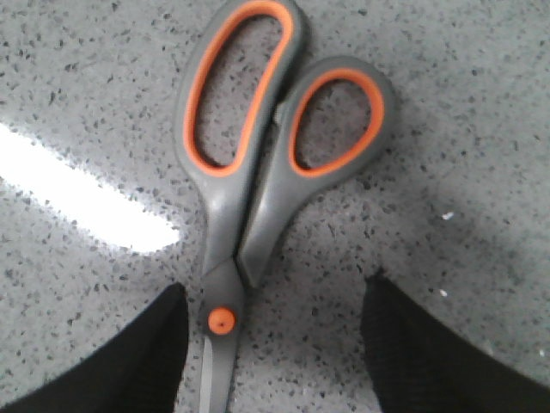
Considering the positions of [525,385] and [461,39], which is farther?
[461,39]

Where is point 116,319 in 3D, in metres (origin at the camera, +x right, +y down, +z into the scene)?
(-0.063, 0.047, 0.164)

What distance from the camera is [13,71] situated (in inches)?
6.13

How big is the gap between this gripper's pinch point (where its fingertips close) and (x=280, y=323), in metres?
0.056

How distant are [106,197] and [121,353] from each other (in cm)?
9.4

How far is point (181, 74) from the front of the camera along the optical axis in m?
0.161

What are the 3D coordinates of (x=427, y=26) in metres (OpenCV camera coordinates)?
(0.059, -0.068, 0.169)

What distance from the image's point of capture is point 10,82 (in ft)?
0.511

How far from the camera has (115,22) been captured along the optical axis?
158 mm

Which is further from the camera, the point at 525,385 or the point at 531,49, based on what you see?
the point at 531,49

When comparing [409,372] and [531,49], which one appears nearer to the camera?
[409,372]

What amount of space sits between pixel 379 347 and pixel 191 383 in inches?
3.75

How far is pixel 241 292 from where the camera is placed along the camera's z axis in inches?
6.38

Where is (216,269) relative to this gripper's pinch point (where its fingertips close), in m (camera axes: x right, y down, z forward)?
(-0.024, -0.004, 0.043)

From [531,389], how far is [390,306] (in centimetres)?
3.3

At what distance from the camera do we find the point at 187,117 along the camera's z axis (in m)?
0.153

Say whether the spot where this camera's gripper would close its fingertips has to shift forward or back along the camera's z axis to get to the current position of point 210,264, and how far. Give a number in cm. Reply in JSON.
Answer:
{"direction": "forward", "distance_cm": 4.2}

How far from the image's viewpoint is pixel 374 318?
0.348 ft

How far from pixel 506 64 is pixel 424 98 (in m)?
0.037

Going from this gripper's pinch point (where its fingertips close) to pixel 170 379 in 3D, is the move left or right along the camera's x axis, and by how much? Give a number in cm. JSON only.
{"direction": "left", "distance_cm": 2.5}

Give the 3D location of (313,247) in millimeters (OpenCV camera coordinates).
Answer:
(14, 20, 170)

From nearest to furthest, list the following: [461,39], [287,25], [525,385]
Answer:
[525,385] < [287,25] < [461,39]

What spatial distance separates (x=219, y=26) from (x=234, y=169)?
0.051 metres

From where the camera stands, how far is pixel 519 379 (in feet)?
0.223

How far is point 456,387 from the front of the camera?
0.066 m

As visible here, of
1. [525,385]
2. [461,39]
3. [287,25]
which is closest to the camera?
[525,385]
